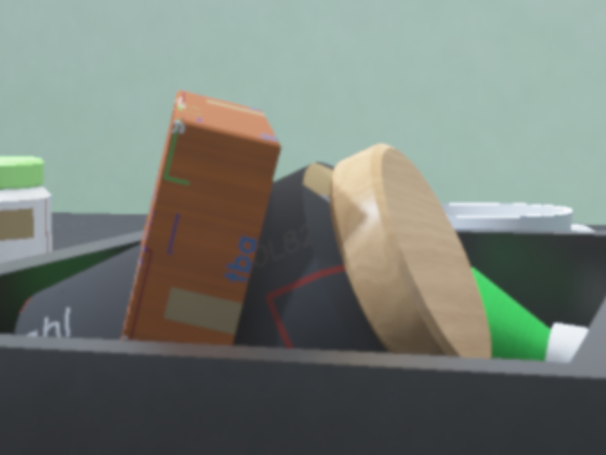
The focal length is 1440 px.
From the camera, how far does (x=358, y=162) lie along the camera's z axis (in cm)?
37.2

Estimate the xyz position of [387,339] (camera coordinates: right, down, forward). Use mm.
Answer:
(21, 28, 357)

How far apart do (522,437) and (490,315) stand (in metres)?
0.206

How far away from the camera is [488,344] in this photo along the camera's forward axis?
39.3 cm

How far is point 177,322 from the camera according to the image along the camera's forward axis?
1.168 ft

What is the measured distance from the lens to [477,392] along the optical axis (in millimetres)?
266

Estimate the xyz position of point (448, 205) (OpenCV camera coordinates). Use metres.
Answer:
(0.065, -0.010, 0.645)

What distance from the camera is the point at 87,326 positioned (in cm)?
38.2

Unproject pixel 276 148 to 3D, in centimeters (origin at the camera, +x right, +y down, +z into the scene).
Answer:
(-0.7, -1.9, 35.0)

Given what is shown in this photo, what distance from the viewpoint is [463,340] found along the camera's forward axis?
1.216ft

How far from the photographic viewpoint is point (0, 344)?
29.4 cm

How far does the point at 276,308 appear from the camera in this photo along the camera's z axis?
0.359 m

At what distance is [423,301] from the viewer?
0.353 metres

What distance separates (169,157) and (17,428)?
8.5 cm
